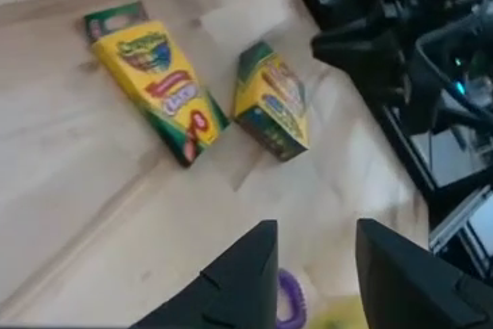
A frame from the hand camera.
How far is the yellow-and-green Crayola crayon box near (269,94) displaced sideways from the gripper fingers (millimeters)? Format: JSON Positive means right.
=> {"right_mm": -21}
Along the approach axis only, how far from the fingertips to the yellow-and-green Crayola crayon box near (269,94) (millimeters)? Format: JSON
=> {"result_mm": 290}
